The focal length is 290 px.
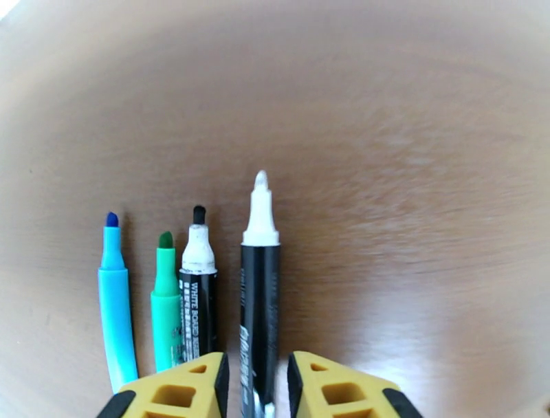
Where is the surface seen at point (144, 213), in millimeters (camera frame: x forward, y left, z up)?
(125, 53, 2)

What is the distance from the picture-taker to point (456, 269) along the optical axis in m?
0.10

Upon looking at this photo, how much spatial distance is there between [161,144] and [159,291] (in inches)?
2.57

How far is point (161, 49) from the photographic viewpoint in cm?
12.7

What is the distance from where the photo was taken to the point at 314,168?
0.11m

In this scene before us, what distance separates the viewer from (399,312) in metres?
0.10

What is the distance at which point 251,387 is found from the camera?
0.10 metres

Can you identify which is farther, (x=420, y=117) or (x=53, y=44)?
(x=53, y=44)

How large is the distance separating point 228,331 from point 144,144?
3.69 inches

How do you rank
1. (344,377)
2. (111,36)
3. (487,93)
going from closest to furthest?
(344,377)
(487,93)
(111,36)

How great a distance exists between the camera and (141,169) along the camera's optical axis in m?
0.13

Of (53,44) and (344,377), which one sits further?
(53,44)

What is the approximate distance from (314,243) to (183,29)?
12.8 centimetres

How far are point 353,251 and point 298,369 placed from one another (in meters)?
0.05

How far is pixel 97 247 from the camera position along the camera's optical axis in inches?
5.13

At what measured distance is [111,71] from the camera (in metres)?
0.13

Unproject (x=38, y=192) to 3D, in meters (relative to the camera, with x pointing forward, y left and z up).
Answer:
(0.142, 0.142, 0.017)

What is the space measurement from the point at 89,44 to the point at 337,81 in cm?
16.3

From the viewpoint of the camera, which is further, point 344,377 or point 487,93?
point 487,93

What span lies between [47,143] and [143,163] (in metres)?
0.09

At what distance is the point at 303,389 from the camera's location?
6.3 cm

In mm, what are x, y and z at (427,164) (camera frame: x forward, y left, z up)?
(104, -69, 22)

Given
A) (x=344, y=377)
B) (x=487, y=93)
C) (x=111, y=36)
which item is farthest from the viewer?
(x=111, y=36)
